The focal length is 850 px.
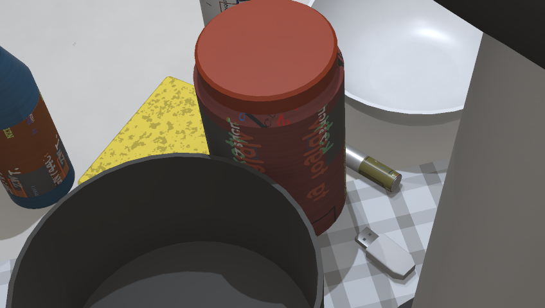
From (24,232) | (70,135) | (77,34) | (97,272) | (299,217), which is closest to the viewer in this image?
(299,217)

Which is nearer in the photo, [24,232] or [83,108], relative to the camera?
[24,232]

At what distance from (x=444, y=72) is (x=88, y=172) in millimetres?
277

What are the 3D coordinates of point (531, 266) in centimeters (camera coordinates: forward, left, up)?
(26.1, -8.0, -3.5)

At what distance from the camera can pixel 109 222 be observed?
0.529 m

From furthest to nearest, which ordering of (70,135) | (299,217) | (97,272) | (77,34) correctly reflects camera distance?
1. (77,34)
2. (70,135)
3. (97,272)
4. (299,217)

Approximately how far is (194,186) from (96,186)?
2.39 inches

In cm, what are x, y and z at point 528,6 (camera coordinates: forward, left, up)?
(19.3, -5.8, 3.4)

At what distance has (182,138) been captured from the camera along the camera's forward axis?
1.970 ft

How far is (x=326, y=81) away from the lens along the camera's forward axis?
466 mm

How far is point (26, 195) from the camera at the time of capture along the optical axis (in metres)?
0.594

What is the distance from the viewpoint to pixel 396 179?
582 mm

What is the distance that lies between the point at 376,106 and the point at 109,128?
0.210 m

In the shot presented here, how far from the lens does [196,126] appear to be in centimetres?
60.6

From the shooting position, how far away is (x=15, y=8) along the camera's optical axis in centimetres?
74.1

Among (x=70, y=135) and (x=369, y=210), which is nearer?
(x=369, y=210)

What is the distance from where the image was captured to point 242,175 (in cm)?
50.0

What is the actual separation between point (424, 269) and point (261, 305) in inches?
9.47

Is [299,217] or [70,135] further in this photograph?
[70,135]

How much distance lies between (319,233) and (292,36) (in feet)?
0.488

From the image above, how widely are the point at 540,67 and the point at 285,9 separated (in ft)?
0.962

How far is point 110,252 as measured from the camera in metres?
0.548

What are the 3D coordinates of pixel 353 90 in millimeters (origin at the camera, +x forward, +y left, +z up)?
(639, -61, 48)
